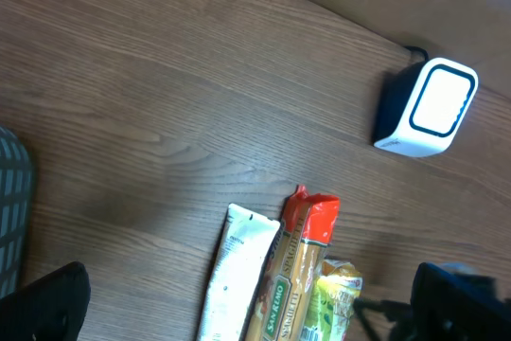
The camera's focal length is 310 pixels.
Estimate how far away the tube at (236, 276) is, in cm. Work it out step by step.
Real size: about 5.6 cm
Endpoints: (213, 271), (256, 282)
Size in the image = sqrt((256 - 213)^2 + (282 - 271)^2) = 44 px
Depth = focal length * real size / size in the image = 310 * 5.6 / 44 = 39.5 cm
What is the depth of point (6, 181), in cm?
27.6
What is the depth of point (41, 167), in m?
0.359
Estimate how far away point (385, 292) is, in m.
0.466
